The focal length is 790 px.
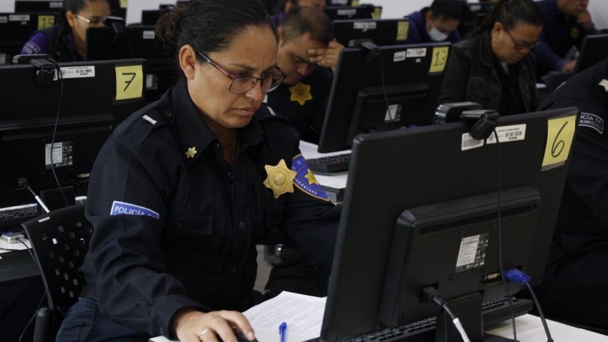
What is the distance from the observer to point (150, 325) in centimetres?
130

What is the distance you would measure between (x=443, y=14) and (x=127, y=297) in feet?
14.3

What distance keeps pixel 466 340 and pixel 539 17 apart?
8.33 ft

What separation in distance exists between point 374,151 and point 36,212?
141cm

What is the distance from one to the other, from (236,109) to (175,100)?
138 mm

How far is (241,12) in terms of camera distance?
1538 mm

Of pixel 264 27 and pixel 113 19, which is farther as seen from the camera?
pixel 113 19

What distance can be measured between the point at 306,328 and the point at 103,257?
380 mm

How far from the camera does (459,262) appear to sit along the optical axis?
3.88 feet

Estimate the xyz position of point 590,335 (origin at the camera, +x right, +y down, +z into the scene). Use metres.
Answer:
(0.52, 0.30, 1.43)

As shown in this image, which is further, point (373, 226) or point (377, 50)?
point (377, 50)

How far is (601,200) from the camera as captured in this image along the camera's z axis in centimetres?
199

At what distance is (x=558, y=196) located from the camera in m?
1.34

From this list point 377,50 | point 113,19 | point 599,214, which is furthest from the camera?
point 113,19

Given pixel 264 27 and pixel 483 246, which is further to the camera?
pixel 264 27

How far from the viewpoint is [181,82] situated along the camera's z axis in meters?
1.62

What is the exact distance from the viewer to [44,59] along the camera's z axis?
1.86 meters

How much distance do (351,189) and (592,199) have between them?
46.6 inches

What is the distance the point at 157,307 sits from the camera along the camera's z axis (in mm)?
1288

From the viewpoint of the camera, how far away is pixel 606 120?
6.88ft

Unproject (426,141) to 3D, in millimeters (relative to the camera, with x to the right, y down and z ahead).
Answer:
(168, -40, 1079)

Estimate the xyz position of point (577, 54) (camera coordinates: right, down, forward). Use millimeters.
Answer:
(1938, -828, 5574)

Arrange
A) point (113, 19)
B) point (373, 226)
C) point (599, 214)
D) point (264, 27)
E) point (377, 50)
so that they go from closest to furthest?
point (373, 226)
point (264, 27)
point (599, 214)
point (377, 50)
point (113, 19)
